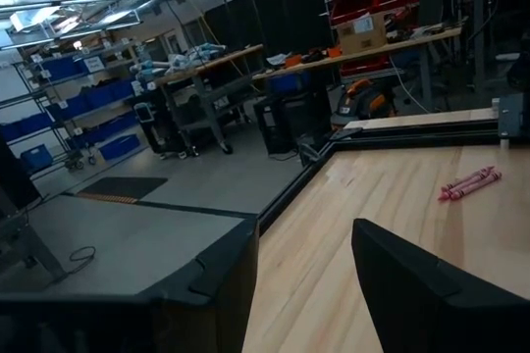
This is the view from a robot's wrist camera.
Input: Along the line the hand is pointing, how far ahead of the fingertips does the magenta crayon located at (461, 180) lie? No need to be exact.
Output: 34 centimetres
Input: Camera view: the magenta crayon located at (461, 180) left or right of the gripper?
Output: right
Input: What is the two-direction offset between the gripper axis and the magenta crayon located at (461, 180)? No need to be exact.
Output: 25 centimetres to the right, 10 centimetres down
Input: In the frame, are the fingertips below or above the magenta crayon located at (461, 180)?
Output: below
